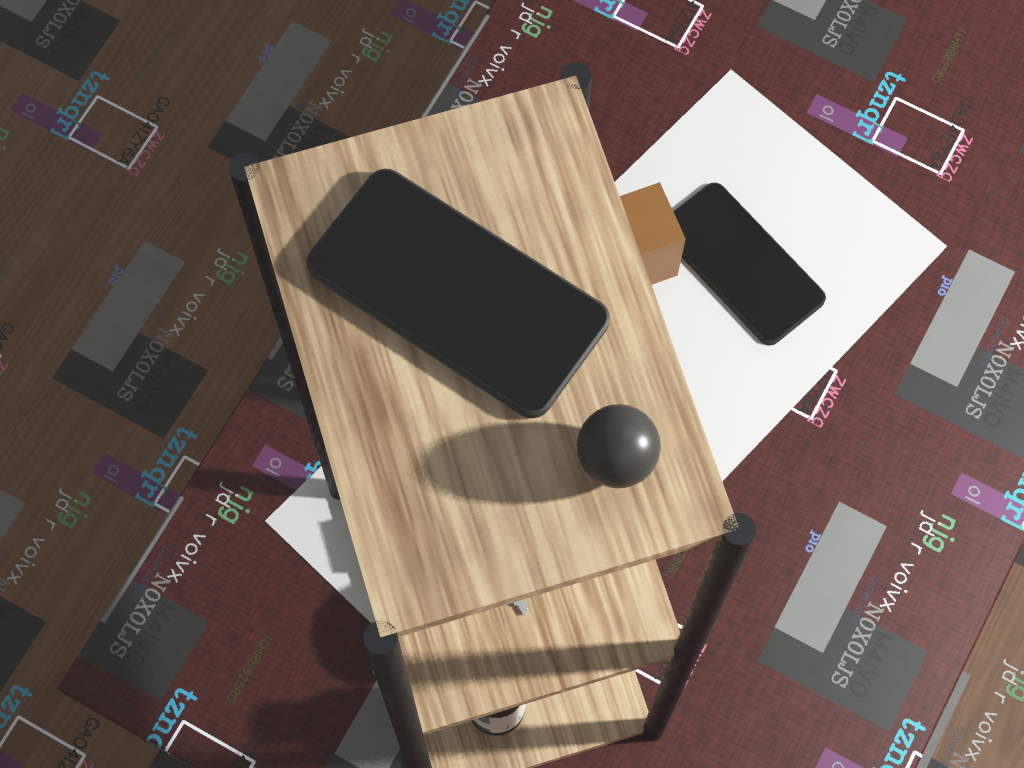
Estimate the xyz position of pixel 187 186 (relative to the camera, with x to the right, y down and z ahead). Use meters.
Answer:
(-0.443, -0.270, 2.619)

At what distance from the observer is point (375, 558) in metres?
0.977

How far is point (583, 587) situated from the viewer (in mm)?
1287

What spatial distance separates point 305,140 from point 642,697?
1285 mm

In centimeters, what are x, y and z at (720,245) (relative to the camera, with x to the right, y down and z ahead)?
(18.6, -12.4, 171.1)

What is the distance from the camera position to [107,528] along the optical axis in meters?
2.457

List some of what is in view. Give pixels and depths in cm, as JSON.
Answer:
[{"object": "ball", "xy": [618, 446], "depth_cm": 95.4}]

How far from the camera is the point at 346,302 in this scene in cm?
102.4

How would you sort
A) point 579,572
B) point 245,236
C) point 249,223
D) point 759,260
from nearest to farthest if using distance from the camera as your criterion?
point 579,572 → point 249,223 → point 759,260 → point 245,236

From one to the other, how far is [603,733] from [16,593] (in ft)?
3.660

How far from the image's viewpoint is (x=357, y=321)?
3.349 ft

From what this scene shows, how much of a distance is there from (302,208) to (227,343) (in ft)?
4.997

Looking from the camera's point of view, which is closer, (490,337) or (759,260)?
(490,337)

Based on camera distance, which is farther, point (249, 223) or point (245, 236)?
point (245, 236)

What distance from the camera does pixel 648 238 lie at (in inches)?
64.32

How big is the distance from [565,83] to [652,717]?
0.602 m

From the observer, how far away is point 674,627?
1.278 meters

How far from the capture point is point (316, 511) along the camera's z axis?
163.6 centimetres
